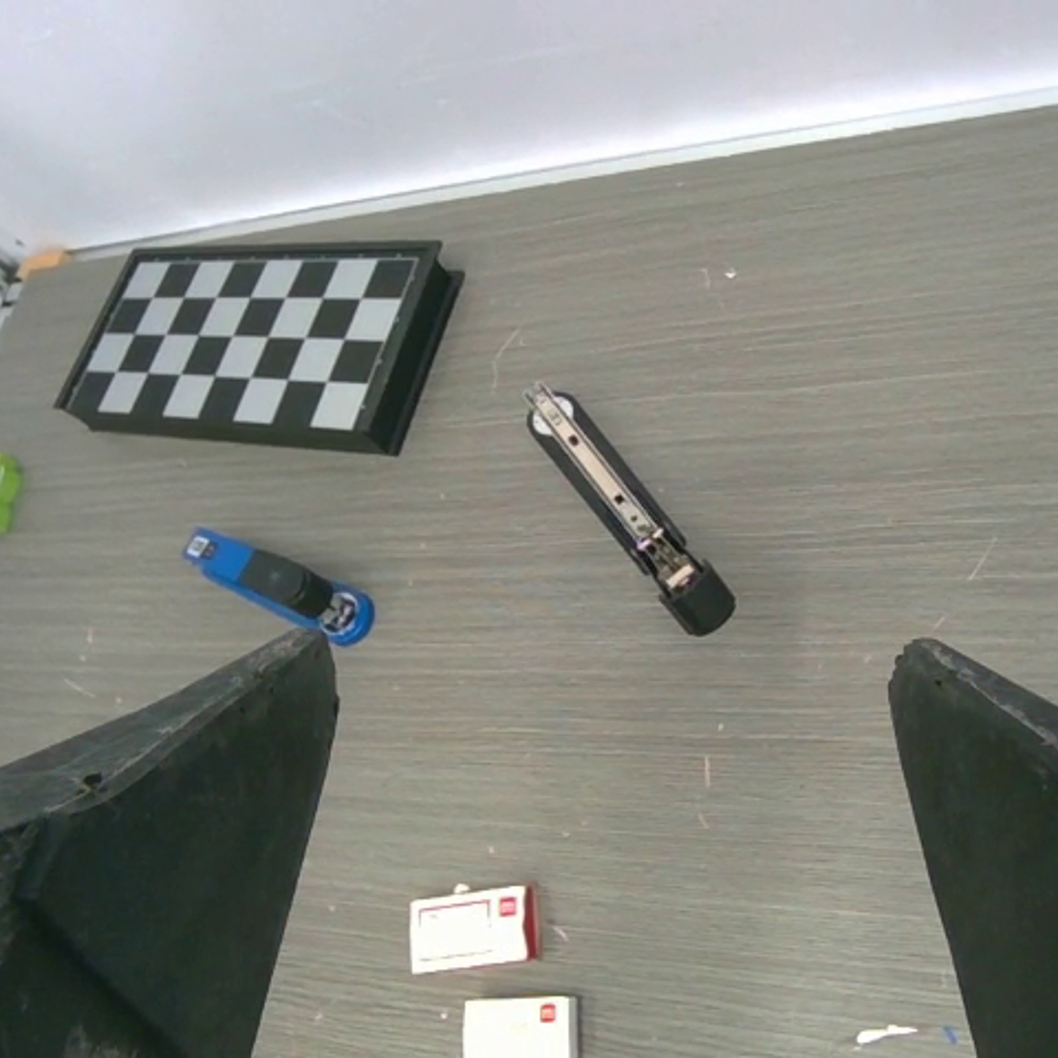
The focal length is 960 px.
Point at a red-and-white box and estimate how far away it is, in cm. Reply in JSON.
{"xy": [468, 926], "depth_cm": 50.0}
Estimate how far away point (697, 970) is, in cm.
47.0
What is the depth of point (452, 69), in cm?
67.6
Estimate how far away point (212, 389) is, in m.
0.70
